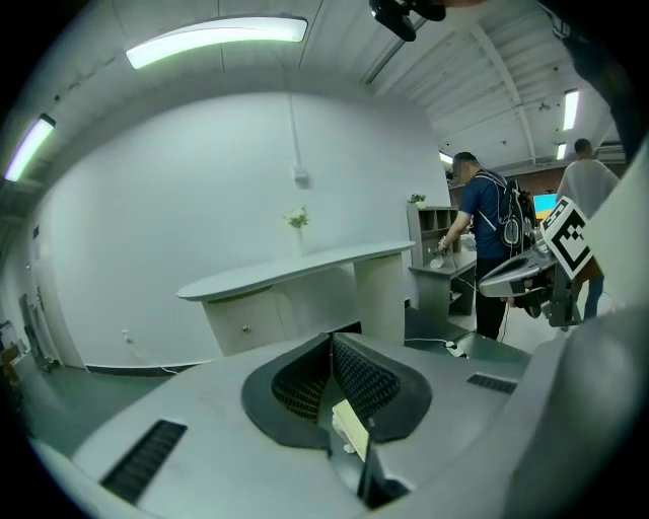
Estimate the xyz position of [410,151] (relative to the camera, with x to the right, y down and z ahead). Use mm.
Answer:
(868, -1128, 1289)

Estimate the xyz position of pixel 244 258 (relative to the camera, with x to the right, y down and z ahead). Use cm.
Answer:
(-51.8, -0.1, 89.9)

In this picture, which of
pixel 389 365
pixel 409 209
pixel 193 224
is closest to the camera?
pixel 389 365

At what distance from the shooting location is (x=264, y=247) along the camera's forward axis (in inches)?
36.83

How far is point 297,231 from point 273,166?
496 millimetres

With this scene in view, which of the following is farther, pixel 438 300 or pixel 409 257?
pixel 409 257

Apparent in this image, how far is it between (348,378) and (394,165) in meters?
1.612

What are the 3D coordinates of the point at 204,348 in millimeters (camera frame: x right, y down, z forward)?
(-844, 615, 798)

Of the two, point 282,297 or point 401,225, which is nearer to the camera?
point 282,297

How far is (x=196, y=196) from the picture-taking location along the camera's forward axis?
0.745 metres

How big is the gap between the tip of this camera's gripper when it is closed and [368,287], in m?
0.688

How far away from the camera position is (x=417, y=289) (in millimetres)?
1376

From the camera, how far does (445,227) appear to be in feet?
4.625

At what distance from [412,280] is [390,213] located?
0.688m

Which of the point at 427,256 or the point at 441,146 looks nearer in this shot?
the point at 427,256

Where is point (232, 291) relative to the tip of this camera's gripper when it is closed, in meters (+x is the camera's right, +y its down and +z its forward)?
(-0.292, 0.044, 0.304)

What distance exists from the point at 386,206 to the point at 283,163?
0.889 metres

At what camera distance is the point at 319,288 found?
1067mm

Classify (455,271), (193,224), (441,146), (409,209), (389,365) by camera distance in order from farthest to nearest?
(441,146) → (409,209) → (455,271) → (193,224) → (389,365)

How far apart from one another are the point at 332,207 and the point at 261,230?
51.5 centimetres

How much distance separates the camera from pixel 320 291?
107.1cm

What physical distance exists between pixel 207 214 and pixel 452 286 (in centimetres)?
236.6

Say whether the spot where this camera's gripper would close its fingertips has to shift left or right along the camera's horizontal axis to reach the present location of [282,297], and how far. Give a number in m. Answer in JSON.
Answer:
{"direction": "left", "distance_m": 0.174}

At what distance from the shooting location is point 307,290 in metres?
1.036

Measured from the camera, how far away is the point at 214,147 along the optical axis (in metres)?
0.737

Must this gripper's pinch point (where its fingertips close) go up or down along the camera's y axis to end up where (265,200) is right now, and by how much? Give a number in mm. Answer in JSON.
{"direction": "up", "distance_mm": 432}

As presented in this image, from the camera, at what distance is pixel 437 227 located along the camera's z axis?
135.0 cm
